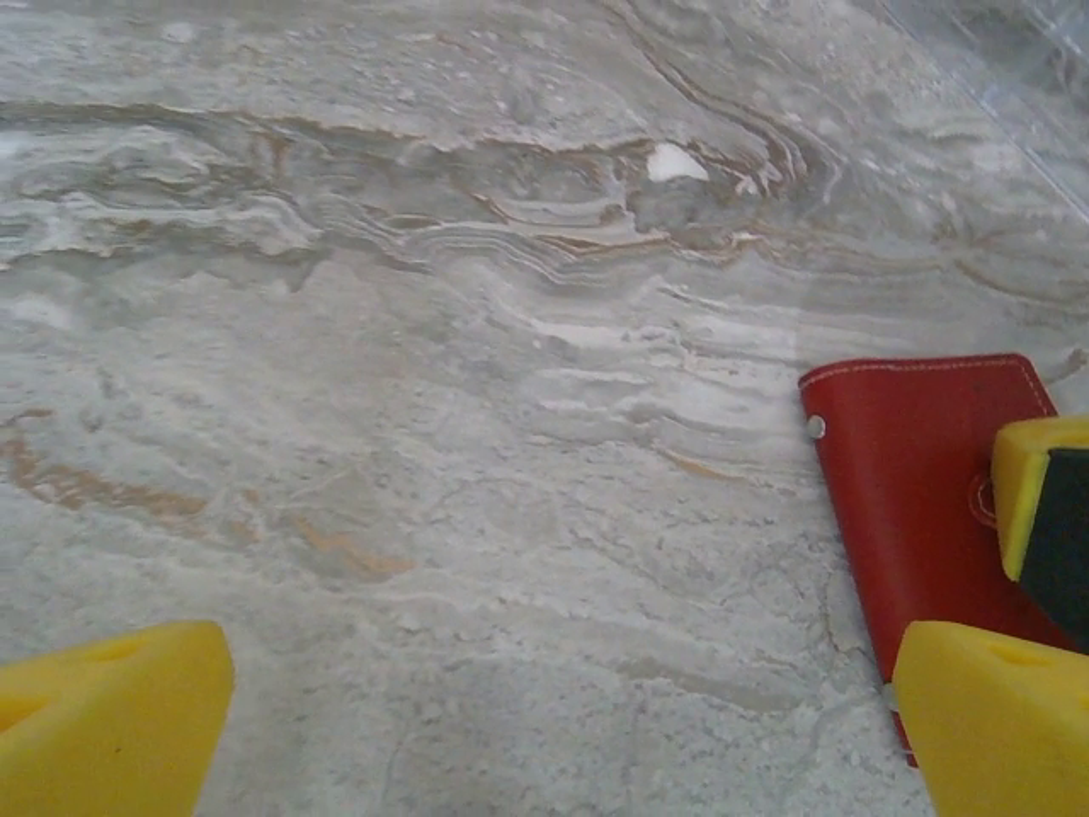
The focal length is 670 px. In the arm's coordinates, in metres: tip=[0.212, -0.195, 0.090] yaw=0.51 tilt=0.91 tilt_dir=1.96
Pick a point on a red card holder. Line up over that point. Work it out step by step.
Red card holder: at (902, 429)
Where the gripper would land: (514, 691)
Error right in the image ≈ 0.105 m
Error up in the image ≈ 0.066 m
Image right, in the arm's axes = (cos(yaw), sin(yaw)) = (cos(0.51), sin(0.51)) = (0.873, 0.488)
Image up, in the arm's axes = (-sin(yaw), cos(yaw)) = (-0.488, 0.873)
Move = error right * image right + error up * image up = 0.105 * (0.873, 0.488) + 0.066 * (-0.488, 0.873) = (0.059, 0.109) m
Goal = tip + move = (0.212, -0.195) + (0.059, 0.109) = (0.271, -0.086) m
Length of the move = sqrt(0.059^2 + 0.109^2) = 0.124 m
Lined up to begin with (within 0.02 m)? 0.124 >= 0.02, so no
